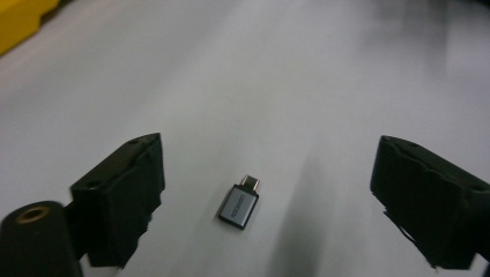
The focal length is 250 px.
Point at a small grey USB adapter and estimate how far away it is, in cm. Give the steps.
Pixel: (240, 201)
Edge pixels: (230, 223), (252, 178)
Apparent span = sqrt((252 - 230)**2 + (223 - 178)**2) = 50 px
Physical span ~ 2.6 cm
Depth = focal length * physical span / apparent span = 250 * 2.6 / 50 = 13.0 cm
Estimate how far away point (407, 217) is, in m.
0.08
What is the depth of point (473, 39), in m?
0.23
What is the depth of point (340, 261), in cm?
11.9
